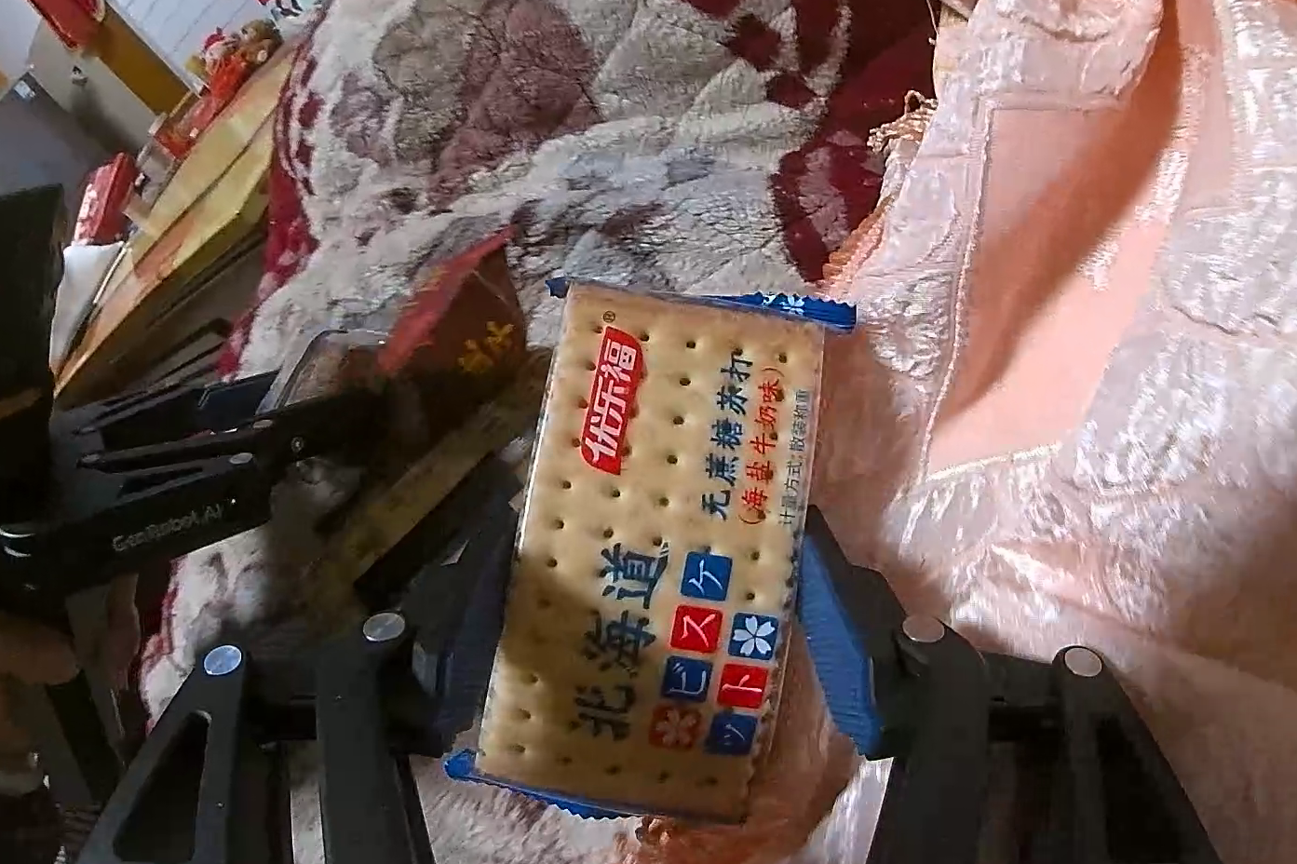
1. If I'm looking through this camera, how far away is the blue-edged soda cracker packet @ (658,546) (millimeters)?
about 103 millimeters
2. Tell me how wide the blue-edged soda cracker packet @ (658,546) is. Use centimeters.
about 5.3 centimeters
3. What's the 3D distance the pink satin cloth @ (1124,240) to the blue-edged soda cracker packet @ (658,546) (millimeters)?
about 126 millimeters
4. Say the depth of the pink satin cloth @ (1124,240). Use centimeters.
about 9.6 centimeters
